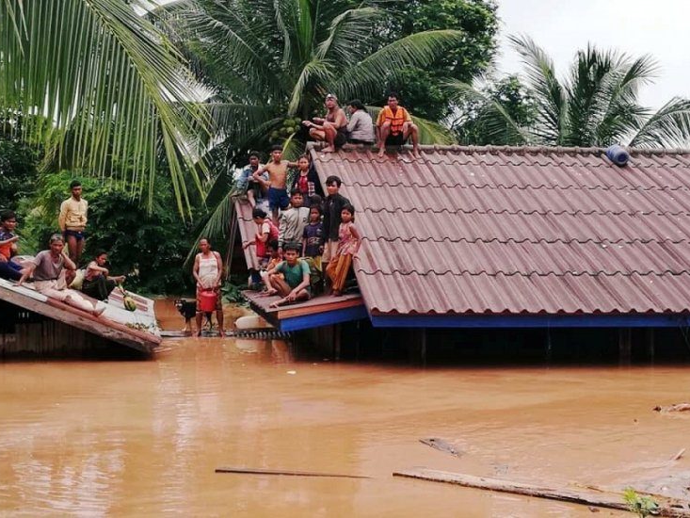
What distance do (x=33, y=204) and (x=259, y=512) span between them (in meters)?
19.1

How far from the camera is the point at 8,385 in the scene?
34.4 feet

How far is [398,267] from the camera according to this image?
11839mm

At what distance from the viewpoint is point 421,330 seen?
1195 cm

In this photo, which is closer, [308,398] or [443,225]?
[308,398]

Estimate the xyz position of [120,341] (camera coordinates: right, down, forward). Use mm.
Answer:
(-2796, 1024, 12147)

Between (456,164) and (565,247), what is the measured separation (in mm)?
2573

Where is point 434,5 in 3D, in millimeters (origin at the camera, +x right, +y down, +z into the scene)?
(2214, -6282, 24317)

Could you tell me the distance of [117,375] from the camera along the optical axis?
11.2 metres

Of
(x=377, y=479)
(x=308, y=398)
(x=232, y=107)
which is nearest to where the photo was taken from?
(x=377, y=479)

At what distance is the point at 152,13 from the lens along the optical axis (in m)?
5.22

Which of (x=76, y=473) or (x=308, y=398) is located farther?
(x=308, y=398)

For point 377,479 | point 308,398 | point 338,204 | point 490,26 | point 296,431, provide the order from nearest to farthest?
point 377,479, point 296,431, point 308,398, point 338,204, point 490,26

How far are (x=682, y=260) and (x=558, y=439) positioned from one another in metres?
5.74

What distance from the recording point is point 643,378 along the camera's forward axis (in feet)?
36.1

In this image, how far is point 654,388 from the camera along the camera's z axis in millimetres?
10268

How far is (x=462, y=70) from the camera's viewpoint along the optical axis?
24.7 m

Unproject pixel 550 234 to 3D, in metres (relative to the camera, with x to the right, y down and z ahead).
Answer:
(2.69, -0.33, 12.88)

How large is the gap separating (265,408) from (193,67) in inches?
527

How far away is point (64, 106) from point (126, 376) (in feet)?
22.4

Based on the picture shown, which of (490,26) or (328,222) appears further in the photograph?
(490,26)

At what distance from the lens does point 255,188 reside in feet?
51.5

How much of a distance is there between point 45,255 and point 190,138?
25.9ft
